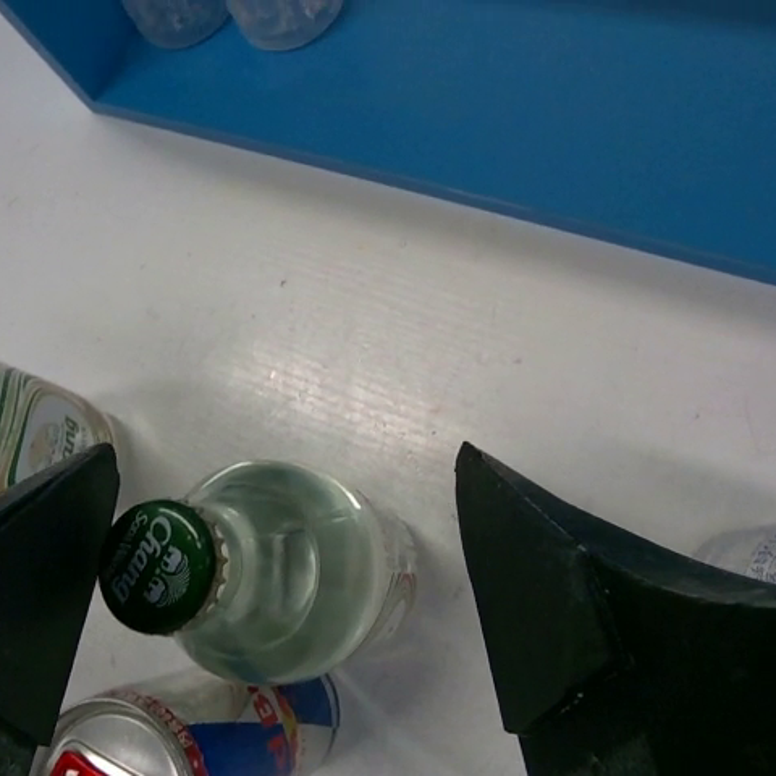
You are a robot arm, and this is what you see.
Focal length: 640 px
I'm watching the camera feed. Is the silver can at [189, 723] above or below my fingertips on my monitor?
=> The silver can at [189, 723] appears below the fingertips in the image.
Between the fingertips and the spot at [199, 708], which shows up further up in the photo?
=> In the photo, the fingertips appear further up.
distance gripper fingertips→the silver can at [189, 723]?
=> That's about 7.4 centimeters.
